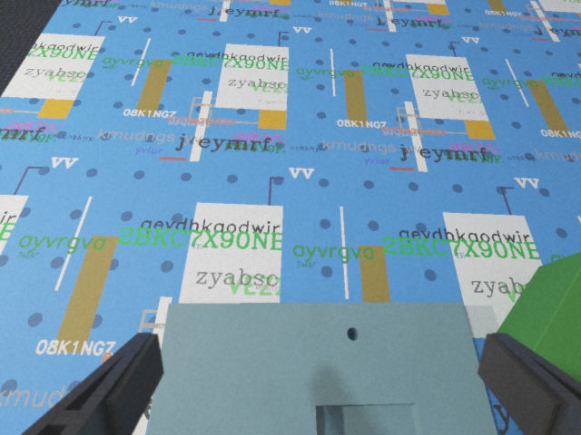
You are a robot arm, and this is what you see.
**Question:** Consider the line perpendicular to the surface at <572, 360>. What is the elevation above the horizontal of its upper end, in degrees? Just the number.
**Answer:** 90

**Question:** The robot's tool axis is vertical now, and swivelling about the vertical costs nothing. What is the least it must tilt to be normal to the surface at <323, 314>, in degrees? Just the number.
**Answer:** 0

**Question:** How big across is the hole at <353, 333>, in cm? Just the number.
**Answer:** 0.8

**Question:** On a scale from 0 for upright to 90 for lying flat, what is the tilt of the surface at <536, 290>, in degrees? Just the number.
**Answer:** 0

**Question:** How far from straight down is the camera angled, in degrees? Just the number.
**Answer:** 26

